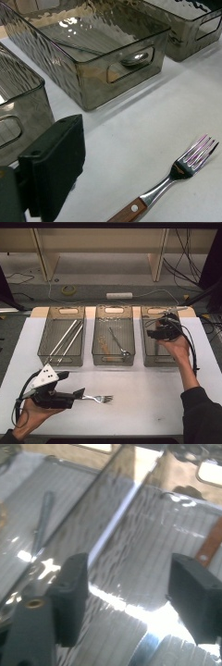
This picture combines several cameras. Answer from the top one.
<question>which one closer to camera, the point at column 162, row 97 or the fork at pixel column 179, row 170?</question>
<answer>fork at pixel column 179, row 170</answer>
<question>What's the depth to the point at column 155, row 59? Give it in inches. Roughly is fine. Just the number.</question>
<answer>12</answer>
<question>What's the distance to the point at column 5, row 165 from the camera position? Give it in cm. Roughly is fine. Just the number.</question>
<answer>22</answer>
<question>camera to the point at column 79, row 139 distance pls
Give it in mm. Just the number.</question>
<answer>93</answer>
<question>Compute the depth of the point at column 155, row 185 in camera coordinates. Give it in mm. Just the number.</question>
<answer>198</answer>
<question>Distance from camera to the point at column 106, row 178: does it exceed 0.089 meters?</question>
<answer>Yes</answer>
